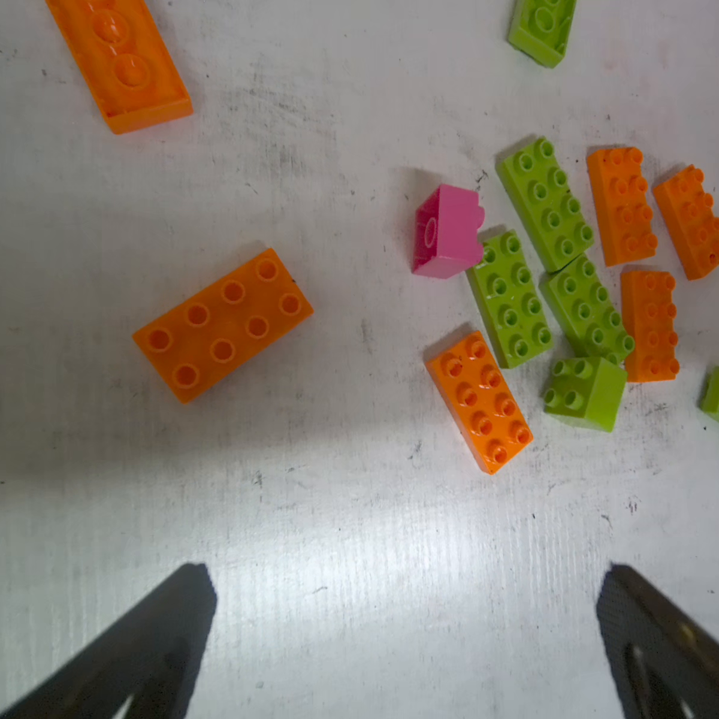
What is the depth gap between the gripper fingertips and the lime green studded plastic brick seen at x=534, y=178, along the approach direction only? (Unit: centimeters)
17.3
How much more forward travel do the fingers need to be level with the small pink plastic brick seen at x=450, y=215? (Unit: centimeters)
12.1
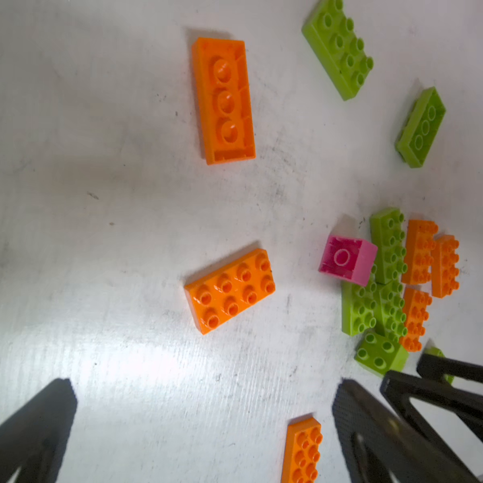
What is the depth gap between the gripper fingertips and the small pink plastic brick seen at x=349, y=254, along the approach direction only? (Unit: centimeters)
12.3
How much more forward travel do the fingers need to be level with the lime green studded plastic brick seen at x=328, y=29? (Unit: centimeters)
16.8
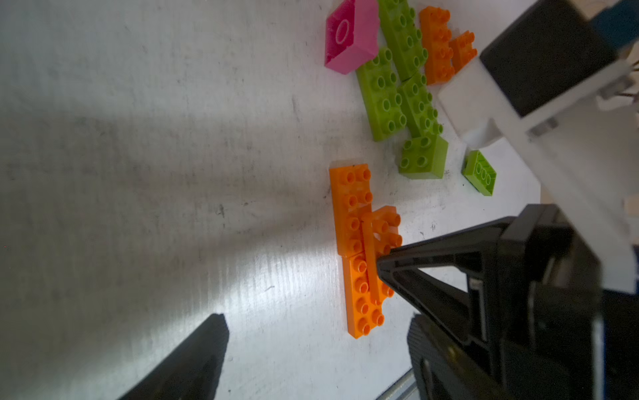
What is the depth gap between the gripper fingertips and the orange lego assembly seen at x=464, y=53, along the approach direction only? (Unit: centimeters)
22.2
How much more forward travel do the fingers need to be level with the green cube seen at x=422, y=164? (Unit: centimeters)
11.4
